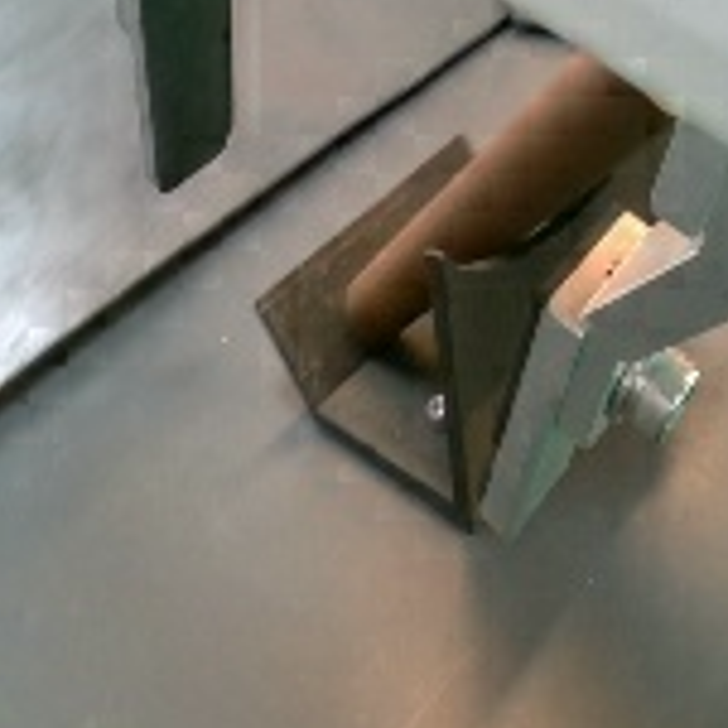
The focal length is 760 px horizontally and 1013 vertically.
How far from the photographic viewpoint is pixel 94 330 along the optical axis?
15.02 inches

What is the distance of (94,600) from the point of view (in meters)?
0.257

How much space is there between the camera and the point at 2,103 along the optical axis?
0.393 metres

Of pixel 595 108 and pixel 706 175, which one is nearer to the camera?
pixel 706 175

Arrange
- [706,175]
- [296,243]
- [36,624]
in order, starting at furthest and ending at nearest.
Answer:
[296,243], [36,624], [706,175]

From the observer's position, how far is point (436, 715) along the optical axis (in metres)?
0.203

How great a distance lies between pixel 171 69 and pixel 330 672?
135 millimetres

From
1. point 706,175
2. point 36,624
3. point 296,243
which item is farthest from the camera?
point 296,243

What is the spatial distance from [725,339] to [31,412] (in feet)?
0.972

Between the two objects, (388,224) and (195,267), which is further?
(195,267)

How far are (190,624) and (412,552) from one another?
2.96 inches

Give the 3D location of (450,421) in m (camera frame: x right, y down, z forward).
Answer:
(0.025, 0.013, 0.229)

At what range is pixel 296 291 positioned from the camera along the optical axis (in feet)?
0.984

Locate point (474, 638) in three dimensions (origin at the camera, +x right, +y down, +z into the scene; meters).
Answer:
(0.032, 0.060, 0.218)

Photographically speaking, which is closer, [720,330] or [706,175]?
[706,175]

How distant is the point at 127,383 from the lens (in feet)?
1.140

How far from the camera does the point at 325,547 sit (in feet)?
0.830

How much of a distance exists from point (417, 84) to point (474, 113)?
56mm

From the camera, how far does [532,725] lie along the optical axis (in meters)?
0.196

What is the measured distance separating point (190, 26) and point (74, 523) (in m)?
0.187

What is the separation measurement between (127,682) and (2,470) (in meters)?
0.132

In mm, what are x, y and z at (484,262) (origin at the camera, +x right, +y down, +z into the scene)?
(33, -21, 218)

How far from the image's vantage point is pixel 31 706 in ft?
0.756
